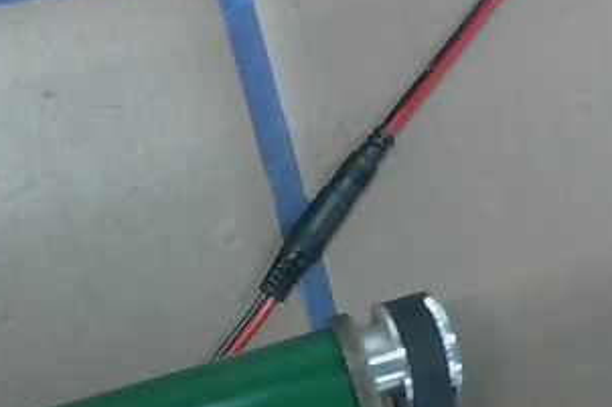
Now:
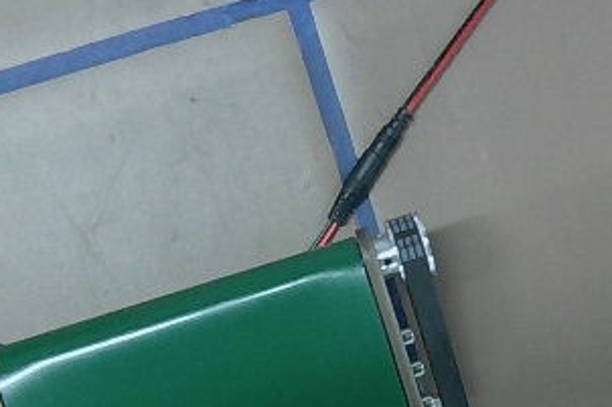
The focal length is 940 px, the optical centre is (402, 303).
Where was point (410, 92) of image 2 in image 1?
[393, 104]
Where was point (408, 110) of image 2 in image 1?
[389, 131]
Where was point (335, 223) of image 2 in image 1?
[271, 298]
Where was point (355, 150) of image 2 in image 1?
[305, 187]
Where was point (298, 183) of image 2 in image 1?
[215, 233]
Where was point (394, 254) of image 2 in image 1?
[396, 358]
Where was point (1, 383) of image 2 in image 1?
out of view
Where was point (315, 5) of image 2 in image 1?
out of view
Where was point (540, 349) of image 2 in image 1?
out of view
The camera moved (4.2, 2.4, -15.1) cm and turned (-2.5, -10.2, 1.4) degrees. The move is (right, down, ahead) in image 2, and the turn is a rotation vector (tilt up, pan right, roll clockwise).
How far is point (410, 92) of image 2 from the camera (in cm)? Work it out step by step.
Same point in image 1: (393, 104)
Lens distortion: small
With the camera's turn undone = (393, 104) rotated by (2.5, 10.2, -1.4) degrees = (557, 56)
Shift in x = 557 − 410 = 147 px
Pixels from centre = 557 − 402 = 155 px
Depth = (focal length × move right − pixels from centre × move ahead) / shift = (940 × 4.2 − 155 × (-15.1)) / 147 = (3948 − (-2340.5)) / 147 = 6288.5 / 147 = 42.8 cm
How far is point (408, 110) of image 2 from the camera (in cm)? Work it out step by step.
Same point in image 1: (389, 131)
Lens distortion: small
With the camera's turn undone = (389, 131) rotated by (2.5, 10.2, -1.4) degrees = (554, 84)
Shift in x = 554 − 408 = 146 px
Pixels from centre = 554 − 402 = 152 px
Depth = (focal length × move right − pixels from centre × move ahead) / shift = (940 × 4.2 − 152 × (-15.1)) / 146 = (3948 − (-2295.2)) / 146 = 6243.2 / 146 = 42.8 cm
